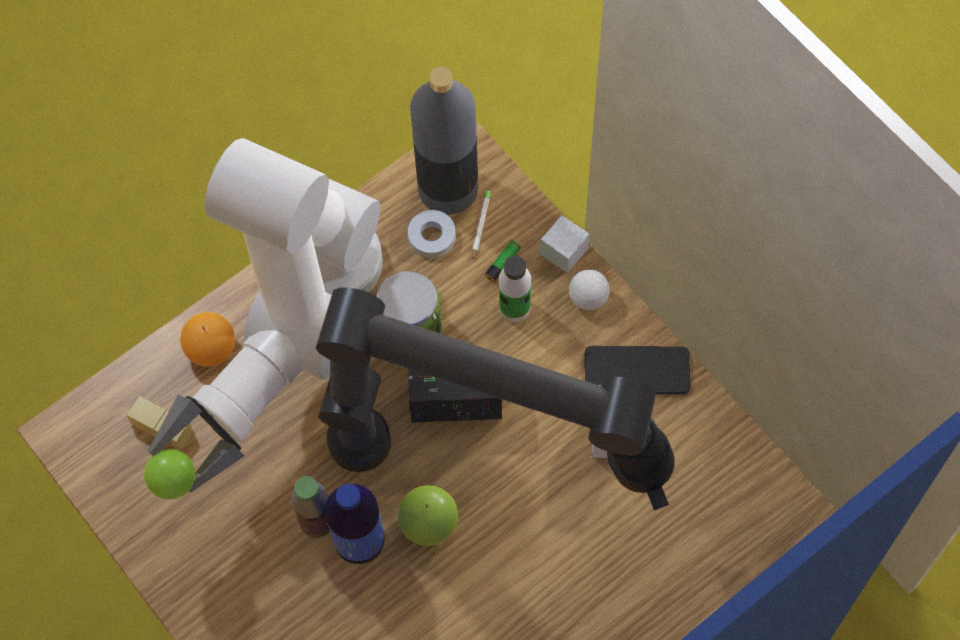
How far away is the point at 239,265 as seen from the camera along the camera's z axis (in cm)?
357.4

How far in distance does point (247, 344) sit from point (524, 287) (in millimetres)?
389

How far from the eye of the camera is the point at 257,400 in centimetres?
237.9

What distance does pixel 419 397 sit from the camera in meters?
2.49

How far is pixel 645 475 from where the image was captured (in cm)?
227.3

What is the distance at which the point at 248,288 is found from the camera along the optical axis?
264.8 cm

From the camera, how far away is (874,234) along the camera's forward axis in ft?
8.37

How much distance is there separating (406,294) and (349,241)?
114 mm

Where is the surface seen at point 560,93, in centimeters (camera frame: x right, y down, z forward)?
(16.1, -45.2, 371.5)

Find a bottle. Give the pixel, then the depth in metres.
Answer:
(445, 143), 2.497 metres

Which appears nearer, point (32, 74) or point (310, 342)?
point (310, 342)

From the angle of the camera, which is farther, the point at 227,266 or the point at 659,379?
the point at 227,266

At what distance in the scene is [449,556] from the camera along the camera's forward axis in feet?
8.16

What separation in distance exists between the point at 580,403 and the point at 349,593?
51.4 cm

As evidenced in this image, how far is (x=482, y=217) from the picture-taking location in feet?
8.79

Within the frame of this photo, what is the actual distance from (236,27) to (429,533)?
1665mm

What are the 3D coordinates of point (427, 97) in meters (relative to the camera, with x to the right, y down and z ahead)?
(-0.069, -0.293, 2.452)
